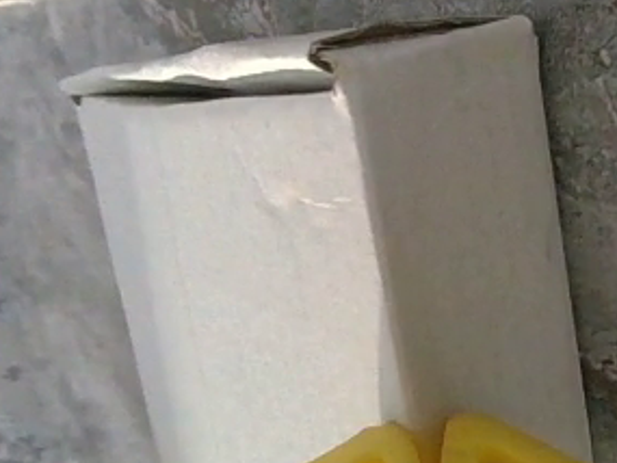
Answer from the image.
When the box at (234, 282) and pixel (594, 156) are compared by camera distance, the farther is the box at (234, 282).
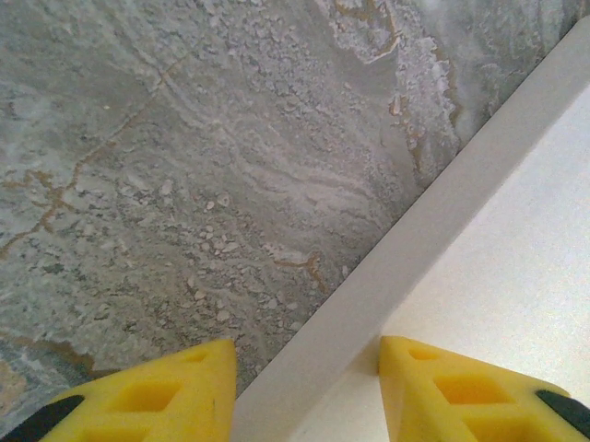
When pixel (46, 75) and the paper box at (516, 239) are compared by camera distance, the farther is the paper box at (516, 239).
